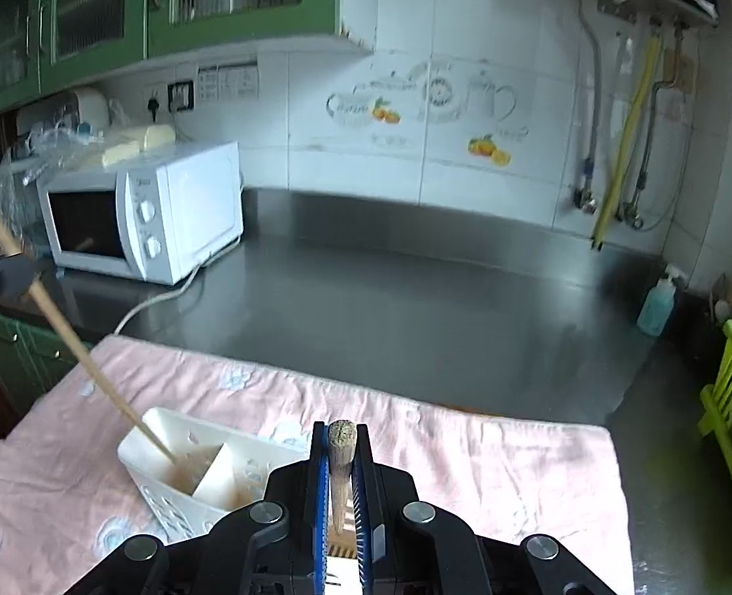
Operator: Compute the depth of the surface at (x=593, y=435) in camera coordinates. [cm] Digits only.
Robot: 45.6
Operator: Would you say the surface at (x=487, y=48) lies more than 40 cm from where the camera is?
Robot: yes
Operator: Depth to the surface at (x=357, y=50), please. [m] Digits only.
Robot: 0.756
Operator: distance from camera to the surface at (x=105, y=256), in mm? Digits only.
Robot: 757
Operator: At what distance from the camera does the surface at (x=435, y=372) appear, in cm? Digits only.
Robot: 58.2
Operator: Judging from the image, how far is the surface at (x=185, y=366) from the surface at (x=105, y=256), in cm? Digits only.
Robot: 43.8
